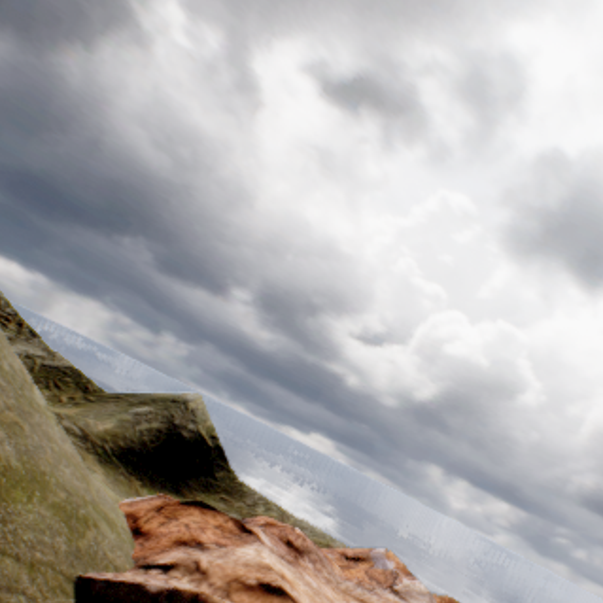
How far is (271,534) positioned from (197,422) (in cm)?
1565

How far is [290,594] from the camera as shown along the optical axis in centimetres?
1360

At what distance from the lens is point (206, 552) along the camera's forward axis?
15.0 meters

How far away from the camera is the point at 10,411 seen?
13437 mm

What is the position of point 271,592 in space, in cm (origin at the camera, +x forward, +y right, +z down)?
(1331, -66, 686)

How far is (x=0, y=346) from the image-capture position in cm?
1519

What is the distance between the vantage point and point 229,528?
679 inches

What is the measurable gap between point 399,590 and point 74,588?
13.8 metres

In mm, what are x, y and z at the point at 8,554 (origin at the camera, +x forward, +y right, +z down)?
(10579, -5054, 4525)

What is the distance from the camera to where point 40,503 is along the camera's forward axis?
1229cm

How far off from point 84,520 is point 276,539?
23.3 feet

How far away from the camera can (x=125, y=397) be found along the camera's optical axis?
35493mm

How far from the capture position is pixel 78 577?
11850 millimetres

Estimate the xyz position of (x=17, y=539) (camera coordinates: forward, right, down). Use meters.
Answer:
(11.02, -5.08, 4.43)

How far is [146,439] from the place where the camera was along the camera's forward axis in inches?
1222
